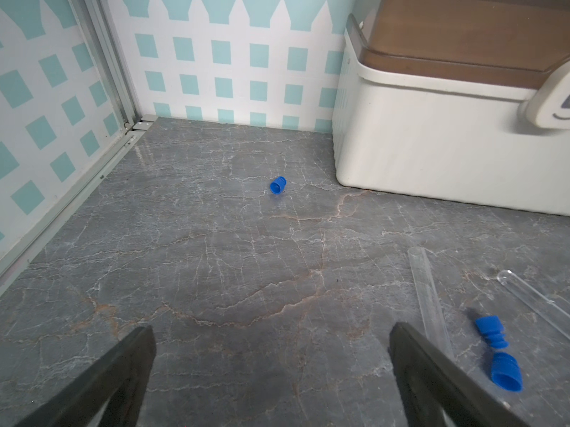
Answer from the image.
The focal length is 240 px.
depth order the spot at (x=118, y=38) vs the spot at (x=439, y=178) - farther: spot at (x=118, y=38)
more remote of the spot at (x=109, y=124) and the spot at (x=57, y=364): spot at (x=109, y=124)
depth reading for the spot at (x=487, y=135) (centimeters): 23.3
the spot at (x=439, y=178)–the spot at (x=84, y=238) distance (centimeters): 37.5
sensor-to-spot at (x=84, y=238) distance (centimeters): 22.2
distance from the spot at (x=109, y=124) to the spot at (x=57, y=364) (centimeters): 37.0
